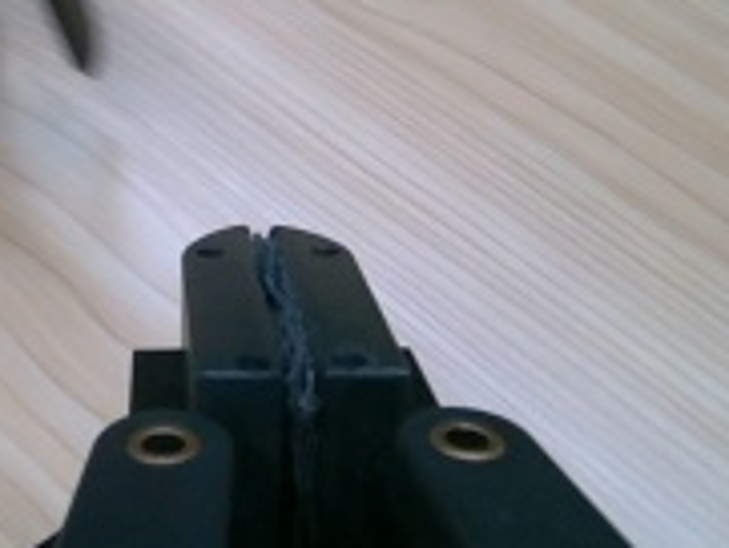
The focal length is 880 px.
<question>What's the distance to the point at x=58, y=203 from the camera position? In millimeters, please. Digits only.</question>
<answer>199</answer>
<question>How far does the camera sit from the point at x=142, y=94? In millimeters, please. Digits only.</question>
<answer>218</answer>
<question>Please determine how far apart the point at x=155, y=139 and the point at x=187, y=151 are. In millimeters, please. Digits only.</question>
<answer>9</answer>
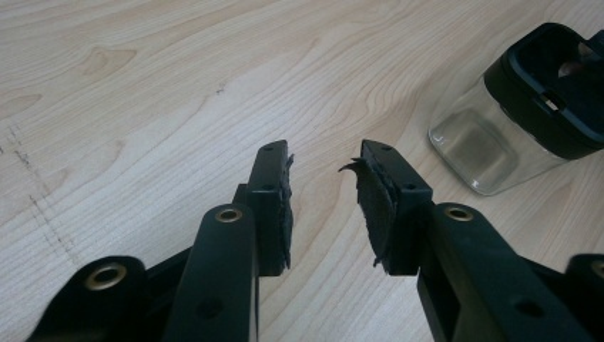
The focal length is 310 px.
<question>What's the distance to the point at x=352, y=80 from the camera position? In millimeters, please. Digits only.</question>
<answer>260</answer>
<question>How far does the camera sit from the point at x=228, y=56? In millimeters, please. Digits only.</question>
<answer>243</answer>
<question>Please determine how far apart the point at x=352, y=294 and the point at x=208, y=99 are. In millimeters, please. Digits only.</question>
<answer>163</answer>
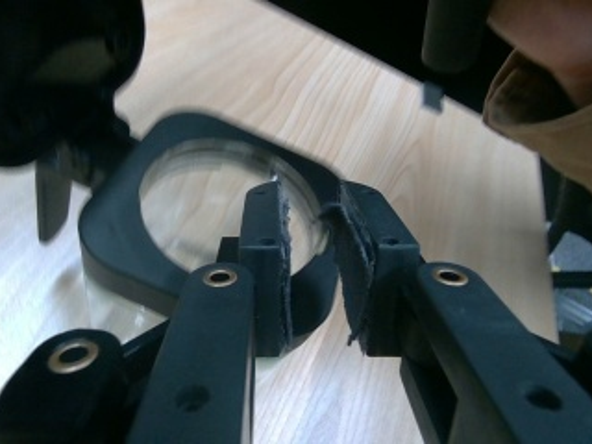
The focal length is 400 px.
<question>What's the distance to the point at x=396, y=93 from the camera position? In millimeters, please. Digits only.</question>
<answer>385</answer>
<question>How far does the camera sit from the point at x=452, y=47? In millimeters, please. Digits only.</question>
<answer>169</answer>
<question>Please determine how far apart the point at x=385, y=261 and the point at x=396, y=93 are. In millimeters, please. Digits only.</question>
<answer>340</answer>
